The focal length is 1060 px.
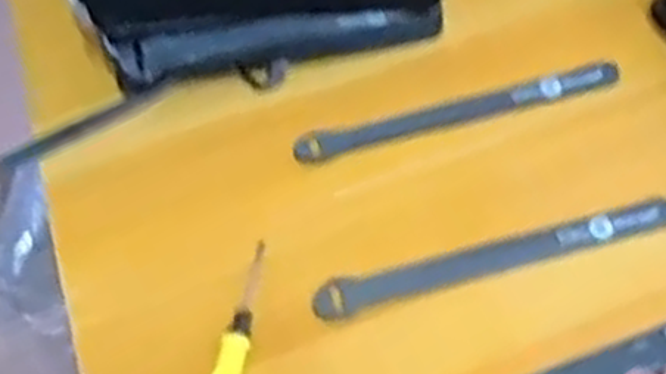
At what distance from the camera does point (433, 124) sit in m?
0.632

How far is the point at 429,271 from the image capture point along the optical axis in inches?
22.49

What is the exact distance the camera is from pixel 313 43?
66.8 cm

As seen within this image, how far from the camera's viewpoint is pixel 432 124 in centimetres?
63.3

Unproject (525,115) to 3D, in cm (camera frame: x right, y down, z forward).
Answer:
(11.5, -4.2, 62.2)

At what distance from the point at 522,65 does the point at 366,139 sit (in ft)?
0.380

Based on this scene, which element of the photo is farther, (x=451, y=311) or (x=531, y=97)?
(x=531, y=97)

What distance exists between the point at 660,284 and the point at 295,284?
192 millimetres

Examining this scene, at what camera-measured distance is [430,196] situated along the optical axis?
599mm

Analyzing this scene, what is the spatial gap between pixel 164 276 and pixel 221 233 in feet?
0.127

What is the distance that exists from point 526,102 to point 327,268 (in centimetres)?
16.1

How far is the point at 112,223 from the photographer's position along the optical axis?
608 millimetres

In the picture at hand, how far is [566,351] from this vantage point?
0.530 meters

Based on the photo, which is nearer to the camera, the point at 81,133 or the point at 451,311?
the point at 451,311

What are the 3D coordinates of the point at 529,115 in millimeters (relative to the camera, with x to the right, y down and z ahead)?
(117, -42, 621)

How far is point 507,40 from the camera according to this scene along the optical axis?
67.0cm

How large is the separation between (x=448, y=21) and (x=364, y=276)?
0.645ft

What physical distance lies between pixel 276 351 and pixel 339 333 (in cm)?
3.3

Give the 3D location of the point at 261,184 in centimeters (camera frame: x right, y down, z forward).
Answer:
(-4.0, -0.2, 61.5)

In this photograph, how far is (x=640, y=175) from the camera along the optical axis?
0.585 metres

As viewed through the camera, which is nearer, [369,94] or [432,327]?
[432,327]
